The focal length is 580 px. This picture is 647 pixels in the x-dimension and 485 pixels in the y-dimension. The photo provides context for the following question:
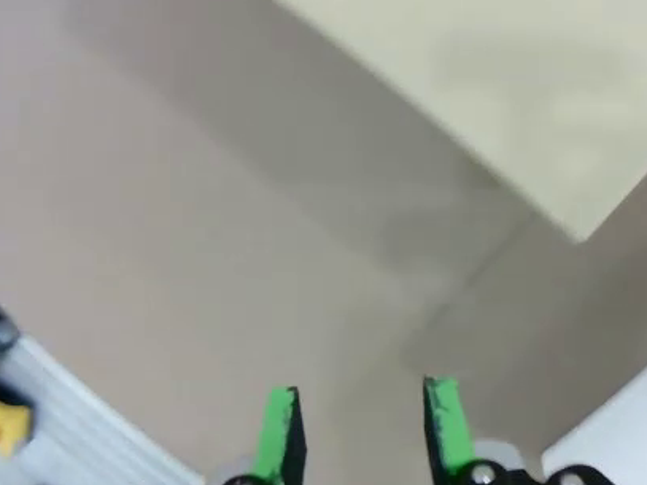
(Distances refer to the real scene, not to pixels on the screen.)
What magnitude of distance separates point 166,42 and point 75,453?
22.40 inches

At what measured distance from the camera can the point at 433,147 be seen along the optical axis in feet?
1.198

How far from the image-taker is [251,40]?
1.190 ft

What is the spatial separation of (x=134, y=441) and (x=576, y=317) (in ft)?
1.751

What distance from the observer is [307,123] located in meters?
0.374

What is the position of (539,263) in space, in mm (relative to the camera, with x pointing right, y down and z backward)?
(148, 14, -376)

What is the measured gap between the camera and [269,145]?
0.383m

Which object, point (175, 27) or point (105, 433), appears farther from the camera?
point (105, 433)

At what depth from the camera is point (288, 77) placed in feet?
1.203

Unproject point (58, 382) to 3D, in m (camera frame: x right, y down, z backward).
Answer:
(-0.334, 0.170, -0.655)

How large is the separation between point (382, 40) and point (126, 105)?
227 millimetres

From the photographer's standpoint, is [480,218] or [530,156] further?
[480,218]

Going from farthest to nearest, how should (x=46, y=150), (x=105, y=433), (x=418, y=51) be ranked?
(x=105, y=433) → (x=46, y=150) → (x=418, y=51)

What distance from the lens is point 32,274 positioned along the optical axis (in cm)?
44.9

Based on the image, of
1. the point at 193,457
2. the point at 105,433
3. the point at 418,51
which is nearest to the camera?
the point at 418,51

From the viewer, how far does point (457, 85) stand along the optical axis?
0.236m

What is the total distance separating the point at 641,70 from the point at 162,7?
0.301 meters

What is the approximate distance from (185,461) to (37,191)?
0.866ft

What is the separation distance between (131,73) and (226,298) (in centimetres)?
17.7

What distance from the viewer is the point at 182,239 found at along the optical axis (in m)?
0.415

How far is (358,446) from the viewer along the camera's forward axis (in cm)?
44.7

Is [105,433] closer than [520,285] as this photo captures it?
No

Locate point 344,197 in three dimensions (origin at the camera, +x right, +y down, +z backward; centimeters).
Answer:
(1.4, -3.0, -38.5)
